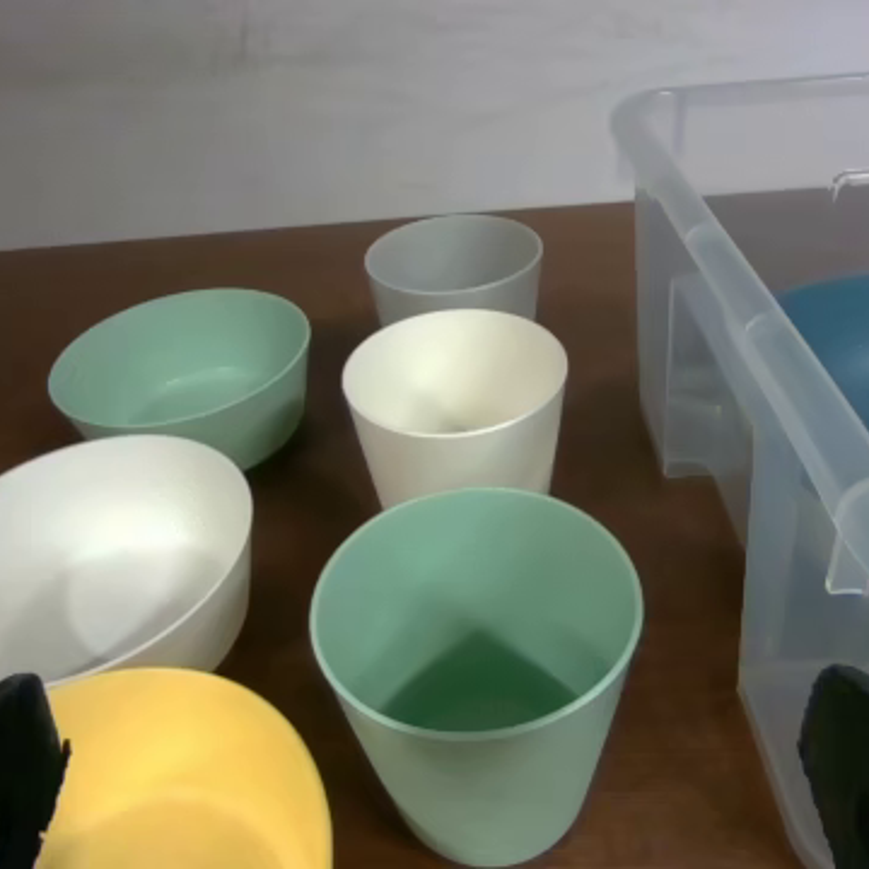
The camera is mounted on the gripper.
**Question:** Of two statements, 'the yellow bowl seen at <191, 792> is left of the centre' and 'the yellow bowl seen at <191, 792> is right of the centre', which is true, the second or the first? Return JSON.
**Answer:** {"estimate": "the first"}

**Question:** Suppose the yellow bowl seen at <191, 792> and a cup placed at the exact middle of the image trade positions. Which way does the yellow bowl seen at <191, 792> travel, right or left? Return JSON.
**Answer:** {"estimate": "right"}

